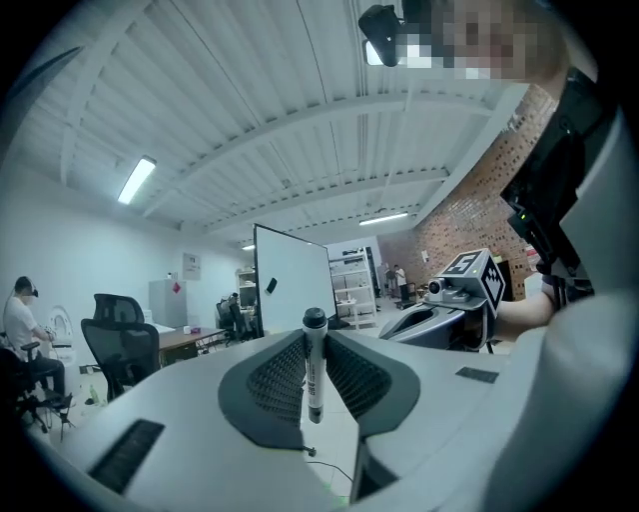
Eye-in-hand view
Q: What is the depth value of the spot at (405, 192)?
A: 3053 mm
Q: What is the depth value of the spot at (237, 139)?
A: 1375 mm
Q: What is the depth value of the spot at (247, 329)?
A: 2457 mm
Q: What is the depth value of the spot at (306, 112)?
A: 1201 mm
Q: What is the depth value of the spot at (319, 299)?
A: 1581 mm
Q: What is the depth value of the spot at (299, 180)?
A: 2384 mm
